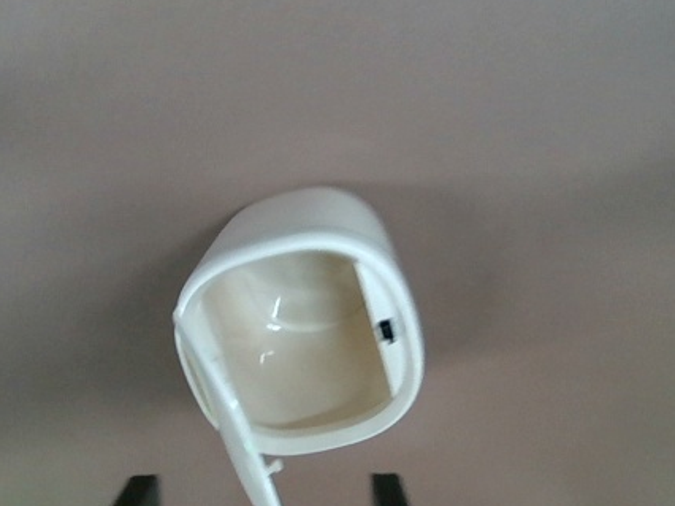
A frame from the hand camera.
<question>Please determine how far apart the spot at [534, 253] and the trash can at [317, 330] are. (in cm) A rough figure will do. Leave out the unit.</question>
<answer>17</answer>
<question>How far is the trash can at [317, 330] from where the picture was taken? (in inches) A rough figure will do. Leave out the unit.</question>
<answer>17</answer>
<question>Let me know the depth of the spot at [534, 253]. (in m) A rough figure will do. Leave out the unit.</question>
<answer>0.45</answer>
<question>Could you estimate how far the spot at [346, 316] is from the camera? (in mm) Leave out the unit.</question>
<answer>429</answer>
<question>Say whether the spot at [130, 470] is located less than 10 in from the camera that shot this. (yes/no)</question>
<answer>no</answer>
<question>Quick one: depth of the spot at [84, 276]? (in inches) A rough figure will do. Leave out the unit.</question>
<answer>18</answer>
